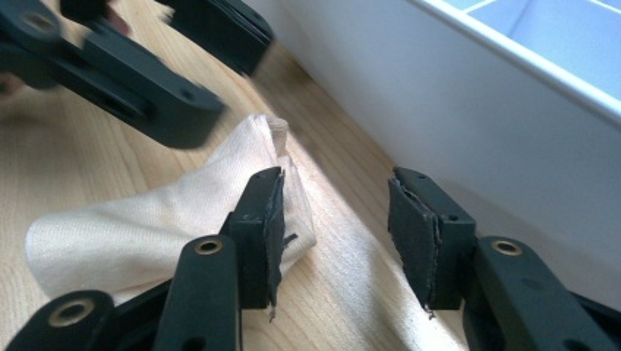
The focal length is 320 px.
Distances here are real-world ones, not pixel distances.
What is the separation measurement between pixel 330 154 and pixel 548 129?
0.10m

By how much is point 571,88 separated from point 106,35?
0.11 meters

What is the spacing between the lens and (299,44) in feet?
0.56

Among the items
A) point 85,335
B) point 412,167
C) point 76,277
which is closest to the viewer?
point 85,335

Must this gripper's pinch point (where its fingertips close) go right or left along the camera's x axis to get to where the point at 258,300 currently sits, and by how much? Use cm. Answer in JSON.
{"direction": "left", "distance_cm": 2.0}

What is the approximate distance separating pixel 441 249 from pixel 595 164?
34 millimetres

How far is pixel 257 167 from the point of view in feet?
0.36

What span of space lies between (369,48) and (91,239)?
0.11 meters

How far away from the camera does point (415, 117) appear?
0.11m

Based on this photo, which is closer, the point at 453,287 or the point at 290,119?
the point at 453,287

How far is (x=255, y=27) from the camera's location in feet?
0.41

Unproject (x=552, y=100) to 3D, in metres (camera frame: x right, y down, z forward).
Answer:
(0.048, -0.015, 0.063)

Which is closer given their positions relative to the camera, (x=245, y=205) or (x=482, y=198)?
(x=245, y=205)

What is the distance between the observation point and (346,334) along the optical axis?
11.0 centimetres

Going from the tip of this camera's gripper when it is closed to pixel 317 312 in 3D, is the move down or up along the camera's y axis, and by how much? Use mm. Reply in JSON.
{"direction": "down", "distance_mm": 43}

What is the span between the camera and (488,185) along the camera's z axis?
9.4cm

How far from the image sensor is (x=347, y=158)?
0.15 meters

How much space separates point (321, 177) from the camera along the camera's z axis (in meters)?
0.15

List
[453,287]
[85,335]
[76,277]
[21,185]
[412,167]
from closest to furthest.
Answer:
[85,335] → [453,287] → [76,277] → [412,167] → [21,185]

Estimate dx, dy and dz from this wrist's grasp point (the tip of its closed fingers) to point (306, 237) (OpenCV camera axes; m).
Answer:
(-0.010, 0.016, 0.000)

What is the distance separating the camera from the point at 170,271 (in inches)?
3.90

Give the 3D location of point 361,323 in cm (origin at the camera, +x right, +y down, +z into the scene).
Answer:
(1.8, 5.2, 11.1)

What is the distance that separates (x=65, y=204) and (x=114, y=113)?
8.5cm

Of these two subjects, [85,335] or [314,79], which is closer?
[85,335]

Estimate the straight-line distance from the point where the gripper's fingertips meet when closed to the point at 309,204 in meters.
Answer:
0.03

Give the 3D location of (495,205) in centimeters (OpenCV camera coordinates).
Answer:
(5.6, 0.9, 9.6)

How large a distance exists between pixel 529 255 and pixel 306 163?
0.333 feet
